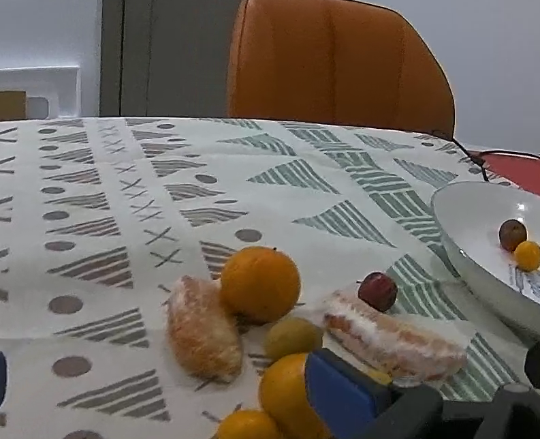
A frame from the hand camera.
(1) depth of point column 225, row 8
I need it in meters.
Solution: 1.633 meters
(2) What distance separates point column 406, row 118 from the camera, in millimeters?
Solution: 924 millimeters
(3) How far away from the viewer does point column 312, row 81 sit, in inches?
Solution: 33.6 inches
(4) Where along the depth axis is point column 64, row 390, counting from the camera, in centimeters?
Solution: 19.9 centimeters
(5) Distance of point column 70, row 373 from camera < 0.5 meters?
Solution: yes
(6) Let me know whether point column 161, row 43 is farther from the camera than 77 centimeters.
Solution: yes
